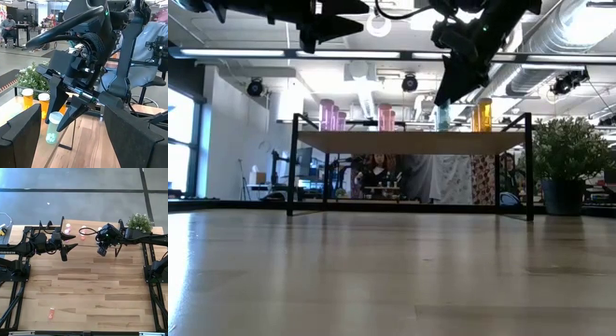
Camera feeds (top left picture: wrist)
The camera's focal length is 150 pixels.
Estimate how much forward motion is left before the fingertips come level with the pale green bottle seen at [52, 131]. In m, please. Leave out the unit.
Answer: 0.138
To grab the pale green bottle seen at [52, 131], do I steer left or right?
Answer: left
